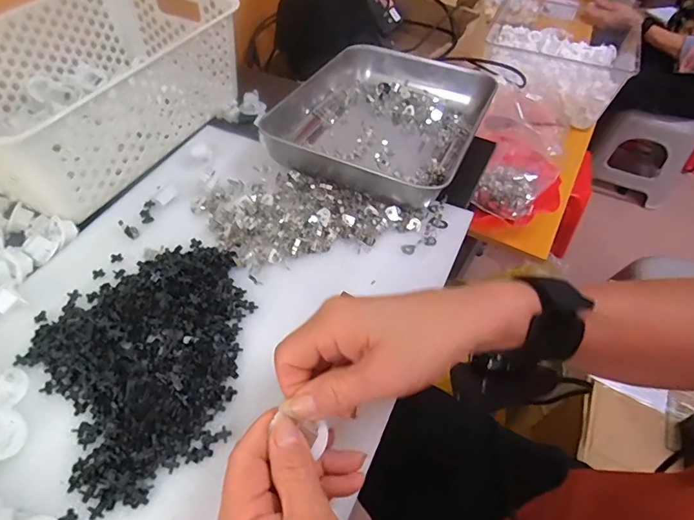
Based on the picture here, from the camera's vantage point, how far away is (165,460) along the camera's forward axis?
27.2 cm

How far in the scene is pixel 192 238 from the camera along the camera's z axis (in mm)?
389

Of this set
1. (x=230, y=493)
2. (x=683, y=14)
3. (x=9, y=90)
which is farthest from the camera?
(x=683, y=14)

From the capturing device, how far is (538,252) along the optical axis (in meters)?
0.74

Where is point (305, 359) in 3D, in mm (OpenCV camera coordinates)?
(-24, 56, 243)

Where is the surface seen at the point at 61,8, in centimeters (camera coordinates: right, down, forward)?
(-33.5, -29.5, 49.2)

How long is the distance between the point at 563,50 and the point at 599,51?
0.254 ft

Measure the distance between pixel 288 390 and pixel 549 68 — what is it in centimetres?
104.8

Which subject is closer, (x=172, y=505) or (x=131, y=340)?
(x=172, y=505)

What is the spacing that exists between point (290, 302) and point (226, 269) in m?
0.06

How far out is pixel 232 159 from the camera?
0.46m

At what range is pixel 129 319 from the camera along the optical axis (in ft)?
1.07

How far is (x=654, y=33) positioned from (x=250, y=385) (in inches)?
58.69

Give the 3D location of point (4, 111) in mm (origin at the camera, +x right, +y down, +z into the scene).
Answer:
(-384, -166, 469)

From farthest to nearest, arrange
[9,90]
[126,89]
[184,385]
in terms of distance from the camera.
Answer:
[9,90]
[126,89]
[184,385]

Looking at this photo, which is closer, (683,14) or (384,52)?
(384,52)

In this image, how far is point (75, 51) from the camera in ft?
1.71

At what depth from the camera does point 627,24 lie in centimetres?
122.1

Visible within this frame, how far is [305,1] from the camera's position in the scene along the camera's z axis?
646 mm

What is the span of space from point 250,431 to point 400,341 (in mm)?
96

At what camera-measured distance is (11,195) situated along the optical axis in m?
0.41

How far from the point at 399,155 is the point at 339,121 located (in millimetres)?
97

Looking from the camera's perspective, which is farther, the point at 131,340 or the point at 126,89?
the point at 126,89
